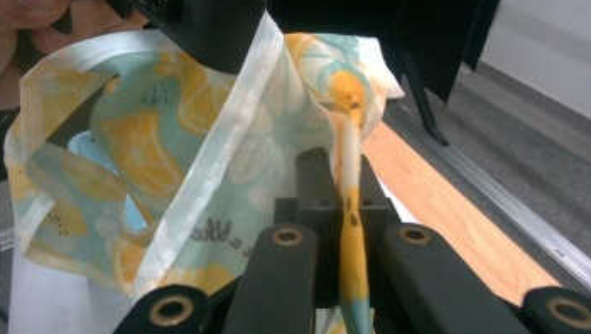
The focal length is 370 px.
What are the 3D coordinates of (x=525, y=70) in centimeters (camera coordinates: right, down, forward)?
(100.6, -42.5, 158.1)

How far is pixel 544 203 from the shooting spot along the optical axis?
125.3cm

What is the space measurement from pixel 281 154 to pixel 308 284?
0.052 metres

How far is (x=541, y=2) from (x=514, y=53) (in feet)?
0.788

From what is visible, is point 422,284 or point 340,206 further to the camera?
point 340,206

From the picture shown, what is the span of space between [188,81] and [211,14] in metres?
0.066

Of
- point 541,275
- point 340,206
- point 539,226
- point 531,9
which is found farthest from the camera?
point 531,9

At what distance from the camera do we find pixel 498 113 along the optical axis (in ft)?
5.191

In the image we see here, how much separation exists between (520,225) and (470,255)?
89.5 cm

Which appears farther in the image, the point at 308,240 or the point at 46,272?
the point at 46,272

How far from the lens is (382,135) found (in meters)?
0.641

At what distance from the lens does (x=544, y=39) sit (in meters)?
1.458

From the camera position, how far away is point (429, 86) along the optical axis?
4.985 feet

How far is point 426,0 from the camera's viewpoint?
1339 mm

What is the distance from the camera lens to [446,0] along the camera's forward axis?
50.55 inches

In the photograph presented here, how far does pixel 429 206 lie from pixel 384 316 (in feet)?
1.614

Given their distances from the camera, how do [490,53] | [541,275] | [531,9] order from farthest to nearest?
[490,53]
[531,9]
[541,275]

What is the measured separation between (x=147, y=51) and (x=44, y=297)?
441 millimetres

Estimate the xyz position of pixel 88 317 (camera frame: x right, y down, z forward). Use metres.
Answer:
(-0.239, 0.175, 0.427)

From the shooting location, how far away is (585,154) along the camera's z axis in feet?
4.584

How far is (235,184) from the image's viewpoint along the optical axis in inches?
3.96

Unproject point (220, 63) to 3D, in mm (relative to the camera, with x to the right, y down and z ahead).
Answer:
(-21, -28, 100)

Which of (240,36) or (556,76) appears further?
(556,76)
